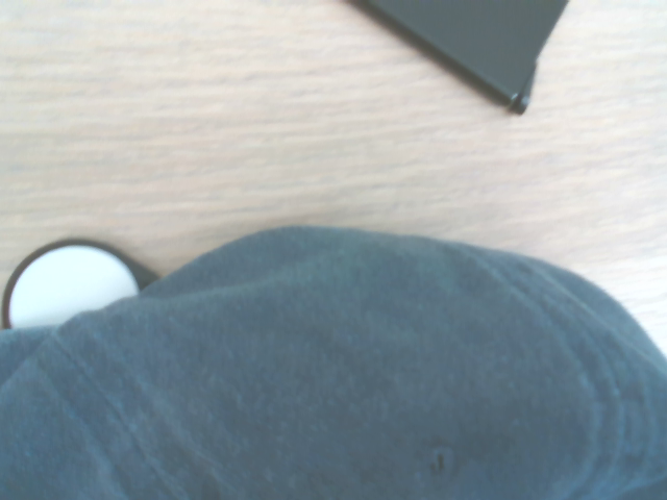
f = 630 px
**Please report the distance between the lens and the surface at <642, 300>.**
Roughly 8.3 inches from the viewpoint.

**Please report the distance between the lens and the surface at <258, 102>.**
Roughly 7.6 inches from the viewpoint.

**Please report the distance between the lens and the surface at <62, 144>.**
Roughly 7.2 inches from the viewpoint.

